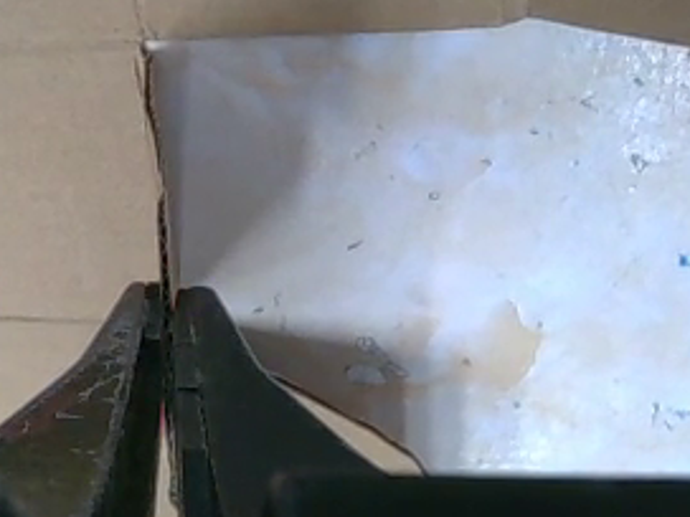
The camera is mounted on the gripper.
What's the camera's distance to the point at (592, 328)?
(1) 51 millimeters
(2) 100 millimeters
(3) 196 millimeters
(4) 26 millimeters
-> 3
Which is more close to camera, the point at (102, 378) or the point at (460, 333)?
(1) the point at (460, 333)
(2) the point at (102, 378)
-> 2
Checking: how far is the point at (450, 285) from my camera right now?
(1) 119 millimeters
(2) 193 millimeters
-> 2
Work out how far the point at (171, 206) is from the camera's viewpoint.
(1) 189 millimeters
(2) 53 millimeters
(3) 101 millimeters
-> 1
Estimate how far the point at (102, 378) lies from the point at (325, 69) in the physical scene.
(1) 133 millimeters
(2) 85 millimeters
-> 2
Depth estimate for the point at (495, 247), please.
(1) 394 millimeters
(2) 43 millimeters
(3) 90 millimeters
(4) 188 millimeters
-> 4
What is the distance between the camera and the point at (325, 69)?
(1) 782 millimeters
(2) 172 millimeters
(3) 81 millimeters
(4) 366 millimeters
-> 2
